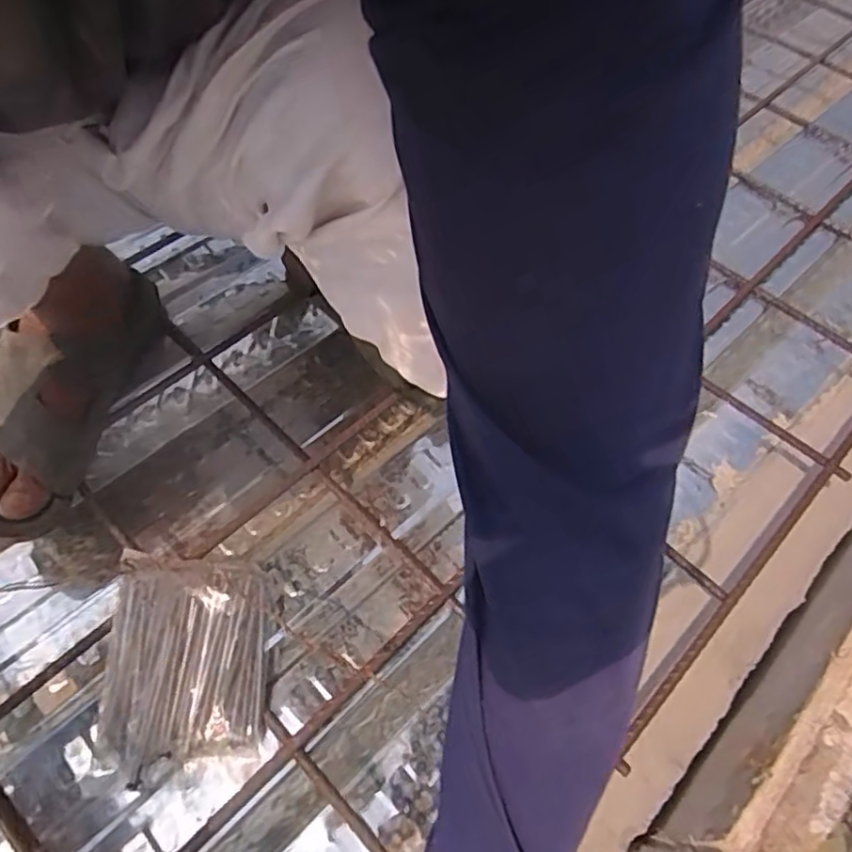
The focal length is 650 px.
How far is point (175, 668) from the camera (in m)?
0.43
